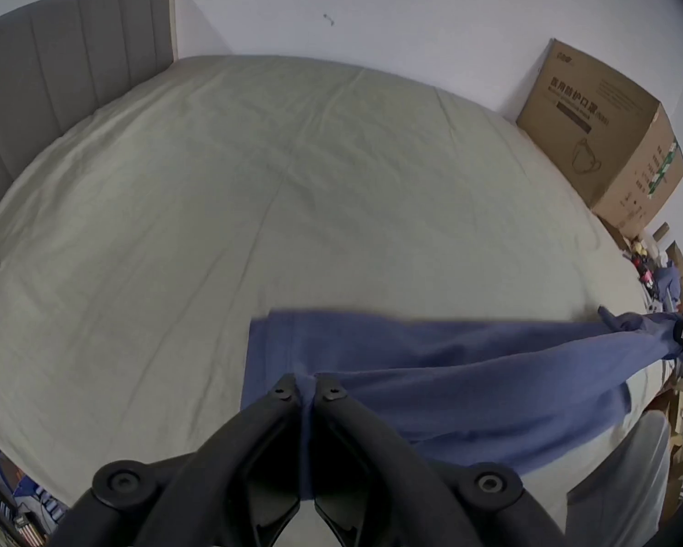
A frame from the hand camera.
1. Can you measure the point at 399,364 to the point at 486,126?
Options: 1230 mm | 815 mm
815 mm
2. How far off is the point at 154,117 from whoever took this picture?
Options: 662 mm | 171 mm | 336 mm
336 mm
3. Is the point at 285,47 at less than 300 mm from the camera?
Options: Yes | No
No
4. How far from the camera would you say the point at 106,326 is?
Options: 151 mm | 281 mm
151 mm
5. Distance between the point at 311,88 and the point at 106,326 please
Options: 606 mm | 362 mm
606 mm
